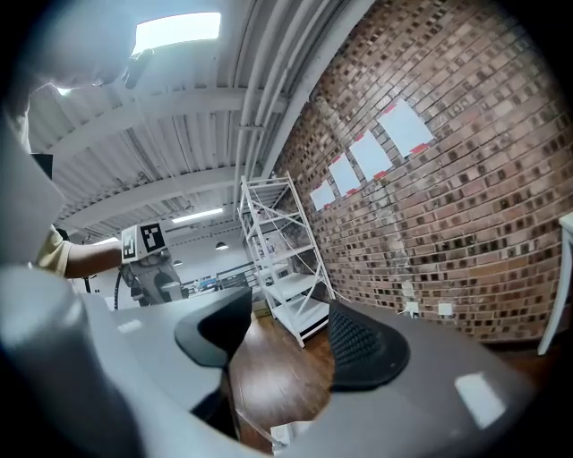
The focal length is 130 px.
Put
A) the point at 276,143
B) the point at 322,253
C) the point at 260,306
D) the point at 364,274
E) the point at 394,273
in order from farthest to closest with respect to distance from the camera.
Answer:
the point at 260,306 → the point at 276,143 → the point at 322,253 → the point at 364,274 → the point at 394,273

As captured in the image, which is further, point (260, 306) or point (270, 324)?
point (260, 306)

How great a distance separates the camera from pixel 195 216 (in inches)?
105.96

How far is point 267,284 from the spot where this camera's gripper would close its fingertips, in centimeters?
210.5

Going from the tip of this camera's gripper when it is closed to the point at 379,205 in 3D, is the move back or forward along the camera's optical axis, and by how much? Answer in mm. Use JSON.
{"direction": "forward", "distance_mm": 701}

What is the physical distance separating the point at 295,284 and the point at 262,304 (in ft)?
3.341

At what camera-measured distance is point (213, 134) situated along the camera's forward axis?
5.383 feet

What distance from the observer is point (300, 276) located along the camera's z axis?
6.228 ft

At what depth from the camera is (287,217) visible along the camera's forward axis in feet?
4.922

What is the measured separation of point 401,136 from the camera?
21.53 inches

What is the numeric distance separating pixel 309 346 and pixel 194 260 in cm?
478.2

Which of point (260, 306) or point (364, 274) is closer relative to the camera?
point (364, 274)

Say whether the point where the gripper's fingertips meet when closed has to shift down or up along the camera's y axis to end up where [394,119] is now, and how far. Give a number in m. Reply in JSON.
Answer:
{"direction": "up", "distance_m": 0.661}

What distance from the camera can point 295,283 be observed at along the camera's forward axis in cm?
167.3

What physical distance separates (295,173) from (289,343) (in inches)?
79.40

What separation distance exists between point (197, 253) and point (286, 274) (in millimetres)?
3641

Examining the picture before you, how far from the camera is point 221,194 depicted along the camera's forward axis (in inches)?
133.43

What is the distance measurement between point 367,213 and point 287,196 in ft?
3.878

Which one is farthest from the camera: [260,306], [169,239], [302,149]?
[169,239]

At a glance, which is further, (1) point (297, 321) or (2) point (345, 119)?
(1) point (297, 321)

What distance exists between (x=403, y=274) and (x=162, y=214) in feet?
15.915

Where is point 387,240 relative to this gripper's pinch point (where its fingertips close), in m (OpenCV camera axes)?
(0.690, 0.055, 0.699)

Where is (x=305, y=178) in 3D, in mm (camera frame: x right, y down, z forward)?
(199, -507, 1436)

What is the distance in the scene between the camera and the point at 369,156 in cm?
77.0

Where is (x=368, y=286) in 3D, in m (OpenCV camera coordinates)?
(0.700, 0.540, 1.013)

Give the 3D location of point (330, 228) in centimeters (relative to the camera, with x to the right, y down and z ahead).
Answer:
(42.4, 4.0, 129.3)

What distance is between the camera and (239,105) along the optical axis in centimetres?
112.5
